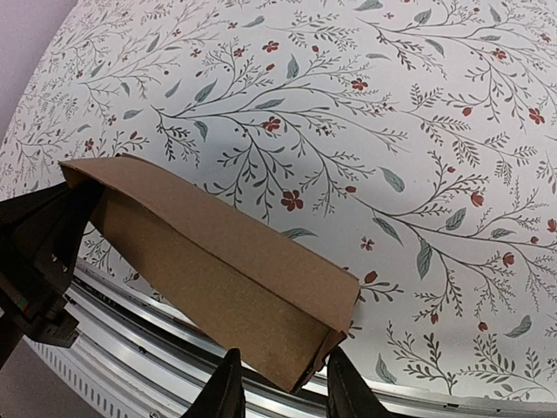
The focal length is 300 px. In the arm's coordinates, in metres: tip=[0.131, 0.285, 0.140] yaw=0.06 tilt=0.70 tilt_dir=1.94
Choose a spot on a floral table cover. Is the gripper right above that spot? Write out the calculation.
Floral table cover: at (381, 130)
Spot straight below the gripper: (326, 312)
Error right in the image ≈ 0.056 m
Error up in the image ≈ 0.145 m
Image right, in the arm's axes = (cos(yaw), sin(yaw)) = (cos(0.06), sin(0.06)) = (0.998, 0.060)
Image up, in the arm's axes = (-sin(yaw), cos(yaw)) = (-0.060, 0.998)
Move = error right × image right + error up × image up = 0.056 × (0.998, 0.060) + 0.145 × (-0.060, 0.998) = (0.047, 0.148) m
Goal = tip + move = (0.131, 0.285) + (0.047, 0.148) = (0.178, 0.433) m
Distance to move = √(0.047² + 0.148²) = 0.155 m
Lined up (within 0.02 m)? 0.155 ≥ 0.02, so no
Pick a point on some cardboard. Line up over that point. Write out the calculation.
Cardboard: at (270, 285)
Spot straight below the gripper: (326, 312)
Error right in the image ≈ -0.002 m
Error up in the image ≈ 0.027 m
Image right, in the arm's axes = (cos(yaw), sin(yaw)) = (cos(0.06), sin(0.06)) = (0.998, 0.060)
Image up, in the arm's axes = (-sin(yaw), cos(yaw)) = (-0.060, 0.998)
Move = error right × image right + error up × image up = -0.002 × (0.998, 0.060) + 0.027 × (-0.060, 0.998) = (-0.004, 0.027) m
Goal = tip + move = (0.131, 0.285) + (-0.004, 0.027) = (0.127, 0.312) m
Distance to move = √((-0.004)² + 0.027²) = 0.027 m
Lined up already (within 0.02 m)? 0.027 ≥ 0.02, so no
